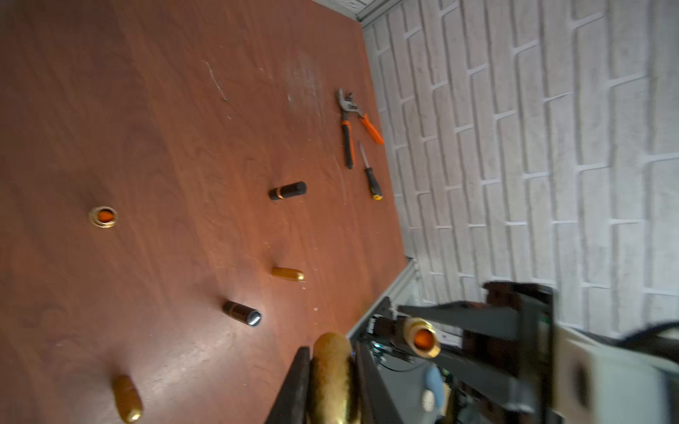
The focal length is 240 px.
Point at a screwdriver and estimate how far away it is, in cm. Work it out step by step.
Position in the image: (376, 192)
Edges: (359, 142), (378, 200)
Size in the image = √((378 - 359)² + (200 - 142)²) = 61 px
Physical size ≈ 15.9 cm
Distance from the camera = focal length · physical size / size in the image = 240 · 15.9 / 61 = 62.6 cm
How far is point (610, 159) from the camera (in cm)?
48.6
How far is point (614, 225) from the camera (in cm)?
51.0
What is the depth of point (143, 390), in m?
0.289
